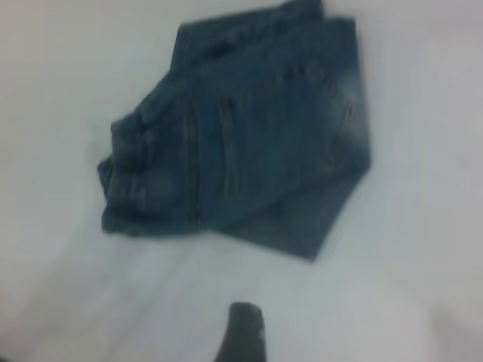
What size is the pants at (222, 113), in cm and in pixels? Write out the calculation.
True size ~ 26.9 cm
Endpoints: (140, 103), (368, 132)
Apparent size = sqrt((368 - 140)**2 + (132 - 103)**2) = 230 px
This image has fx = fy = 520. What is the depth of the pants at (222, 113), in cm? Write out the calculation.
Distance from the camera = focal length * true size / apparent size = 520 * 26.9 / 230 = 60.8 cm
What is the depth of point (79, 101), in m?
0.689
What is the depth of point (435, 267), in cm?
49.7
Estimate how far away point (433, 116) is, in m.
0.515
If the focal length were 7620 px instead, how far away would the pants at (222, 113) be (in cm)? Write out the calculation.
Distance from the camera = focal length * true size / apparent size = 7620 * 26.9 / 230 = 891.2 cm
